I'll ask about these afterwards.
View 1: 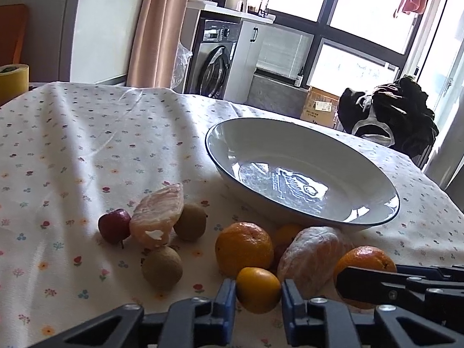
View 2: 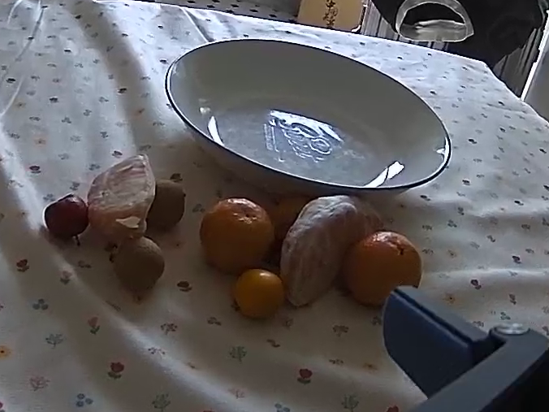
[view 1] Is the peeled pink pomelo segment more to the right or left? left
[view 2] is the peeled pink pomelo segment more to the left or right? left
